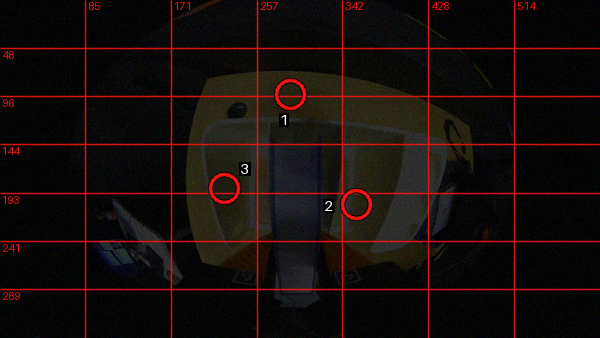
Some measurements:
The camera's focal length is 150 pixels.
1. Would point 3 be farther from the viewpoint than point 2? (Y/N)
N
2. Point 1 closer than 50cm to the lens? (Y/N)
Y
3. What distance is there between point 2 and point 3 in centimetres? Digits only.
25.6
